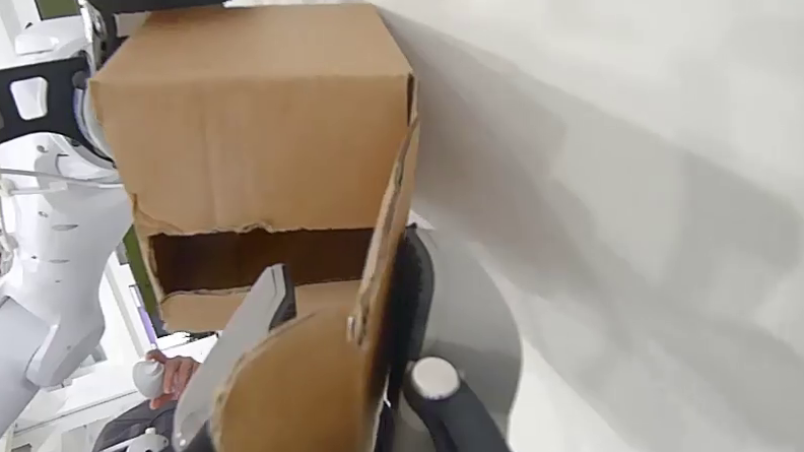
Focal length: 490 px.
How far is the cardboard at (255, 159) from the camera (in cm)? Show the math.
Physical size ≈ 7.8 cm
Edges: (124, 181), (406, 134)
Size in pixels = √((406 - 124)² + (181 - 134)²) = 286 px
Distance from the camera = focal length × physical size / size in pixels = 490 × 7.8 / 286 = 13.4 cm
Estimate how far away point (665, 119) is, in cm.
9.0
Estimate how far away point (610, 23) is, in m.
0.094
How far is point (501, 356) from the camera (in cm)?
9.1
